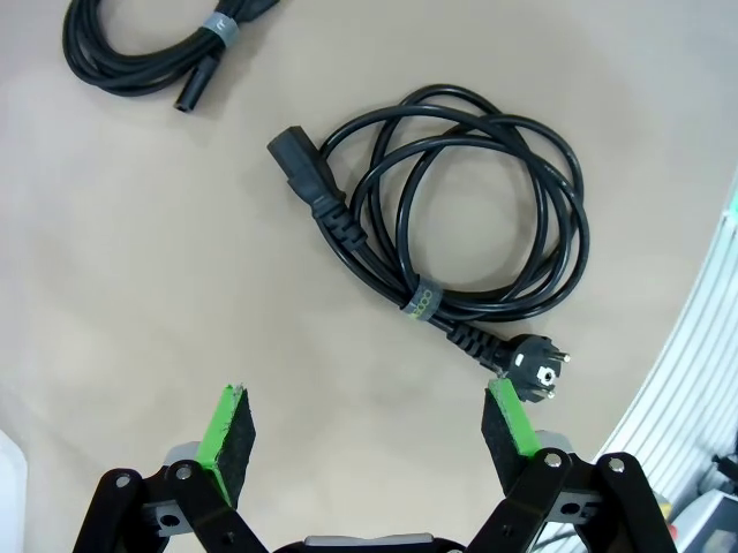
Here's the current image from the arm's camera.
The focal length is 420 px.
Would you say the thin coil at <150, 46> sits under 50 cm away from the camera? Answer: Yes
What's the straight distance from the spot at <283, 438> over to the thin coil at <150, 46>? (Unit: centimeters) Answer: 24.1
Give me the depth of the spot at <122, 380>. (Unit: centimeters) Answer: 21.7
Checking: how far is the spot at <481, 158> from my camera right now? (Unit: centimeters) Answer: 21.1
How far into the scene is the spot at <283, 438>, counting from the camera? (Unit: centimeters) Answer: 22.9
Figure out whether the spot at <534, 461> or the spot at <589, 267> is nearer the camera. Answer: spot at <534, 461>
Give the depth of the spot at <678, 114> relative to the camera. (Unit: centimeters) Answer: 21.4
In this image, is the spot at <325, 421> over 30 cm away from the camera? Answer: No
